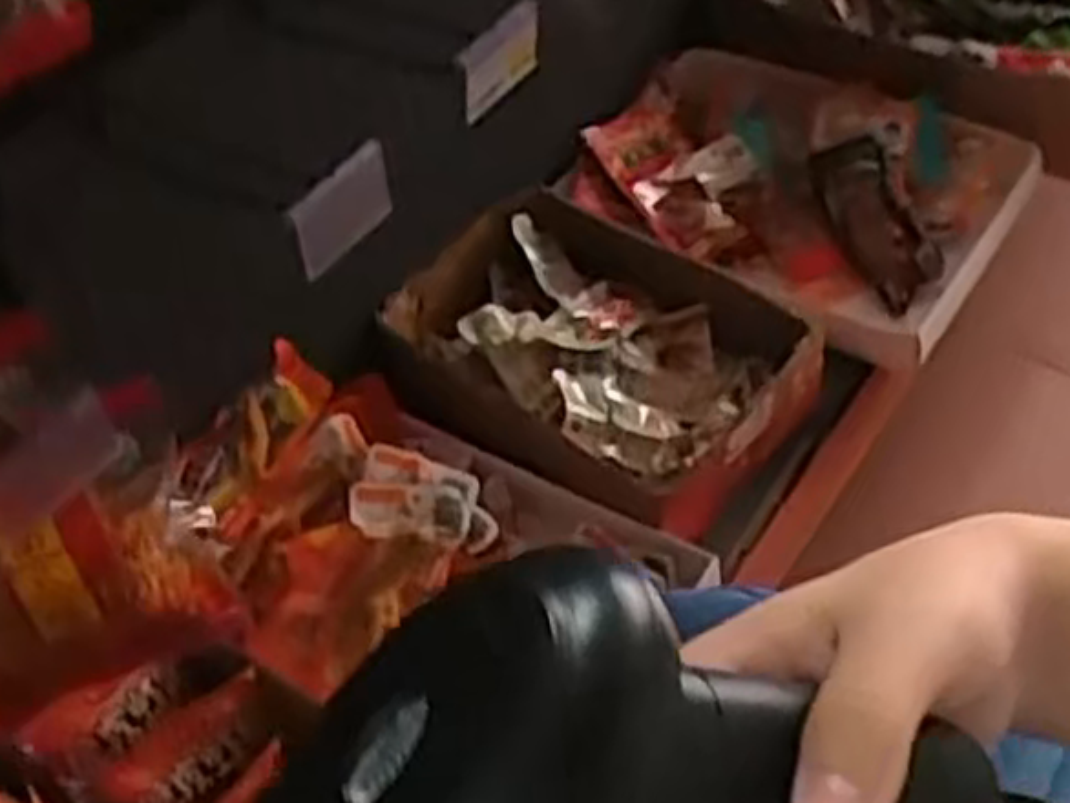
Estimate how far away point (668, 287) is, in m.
1.010
